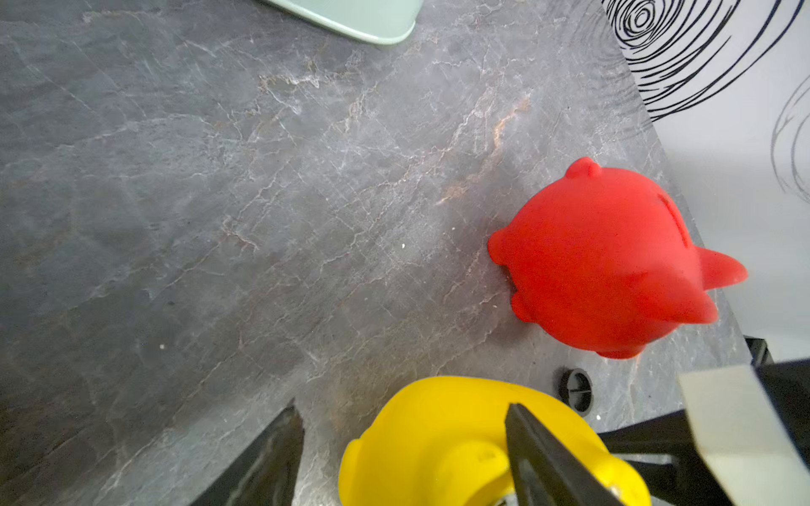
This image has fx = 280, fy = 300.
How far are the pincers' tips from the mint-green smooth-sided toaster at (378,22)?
0.213m
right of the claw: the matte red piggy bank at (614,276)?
yes
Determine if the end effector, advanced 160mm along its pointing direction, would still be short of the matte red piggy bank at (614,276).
no
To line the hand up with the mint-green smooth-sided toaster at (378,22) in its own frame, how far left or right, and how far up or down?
left 0.016m; up 0.132m
